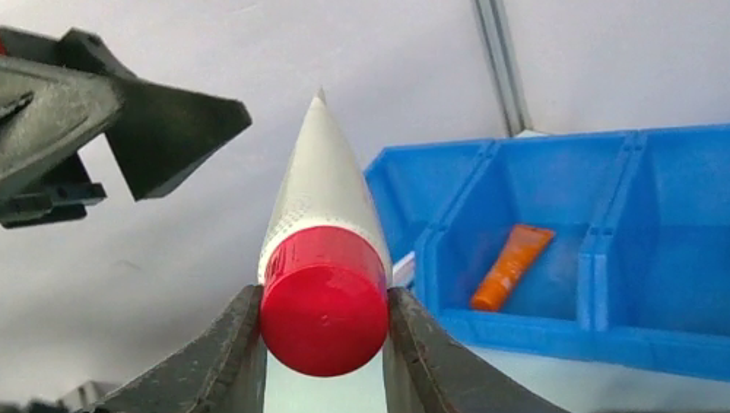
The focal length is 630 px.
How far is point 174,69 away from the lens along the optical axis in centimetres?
73.8

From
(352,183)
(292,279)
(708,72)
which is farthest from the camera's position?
(708,72)

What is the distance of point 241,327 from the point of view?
112 millimetres

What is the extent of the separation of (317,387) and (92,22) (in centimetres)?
70.0

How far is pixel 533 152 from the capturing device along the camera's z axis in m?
0.722

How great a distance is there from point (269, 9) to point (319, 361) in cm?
73.8

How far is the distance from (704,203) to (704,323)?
154 millimetres

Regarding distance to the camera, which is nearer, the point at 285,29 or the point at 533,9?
the point at 285,29

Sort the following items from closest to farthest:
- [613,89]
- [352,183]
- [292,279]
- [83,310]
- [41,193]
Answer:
[292,279]
[352,183]
[41,193]
[83,310]
[613,89]

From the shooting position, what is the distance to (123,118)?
0.313 meters

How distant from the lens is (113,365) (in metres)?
0.800

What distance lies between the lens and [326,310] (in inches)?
4.80

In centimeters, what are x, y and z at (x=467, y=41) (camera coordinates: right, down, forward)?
(14.9, -24.1, 94.0)

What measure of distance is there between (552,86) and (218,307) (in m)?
0.568

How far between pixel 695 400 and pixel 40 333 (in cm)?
70.0

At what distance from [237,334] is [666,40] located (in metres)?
0.744

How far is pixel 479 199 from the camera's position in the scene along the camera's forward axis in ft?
2.254

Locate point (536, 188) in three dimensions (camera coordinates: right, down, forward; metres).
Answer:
(0.196, -0.019, 0.738)

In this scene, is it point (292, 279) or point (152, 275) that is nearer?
point (292, 279)

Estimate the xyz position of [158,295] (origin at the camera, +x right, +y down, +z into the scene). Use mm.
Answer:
(-272, 117, 805)

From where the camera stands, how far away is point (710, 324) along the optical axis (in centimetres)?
55.1

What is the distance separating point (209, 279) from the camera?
2.741ft

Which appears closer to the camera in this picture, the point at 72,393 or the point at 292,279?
the point at 292,279
